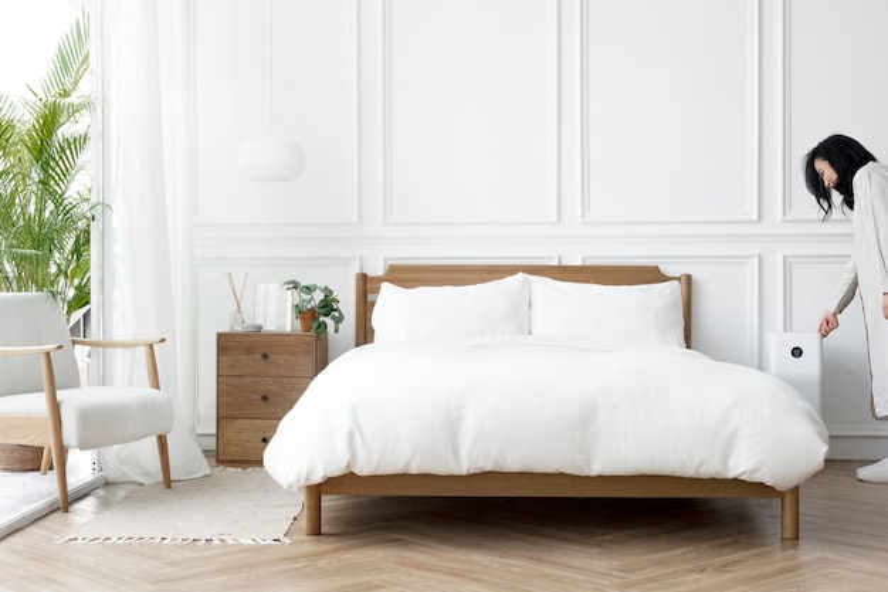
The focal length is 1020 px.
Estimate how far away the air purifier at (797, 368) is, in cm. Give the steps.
Edge pixels: (816, 333), (816, 411)
True size ≈ 38.6 cm
Size in the image = 411 - 333 = 78 px
Depth = focal length · true size / size in the image = 1020 · 38.6 / 78 = 504.8 cm
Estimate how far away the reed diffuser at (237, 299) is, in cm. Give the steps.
Edge pixels: (232, 273), (232, 330)
True size ≈ 29.7 cm
Size in the image = 330 - 273 = 57 px
Depth = focal length · true size / size in the image = 1020 · 29.7 / 57 = 531.5 cm
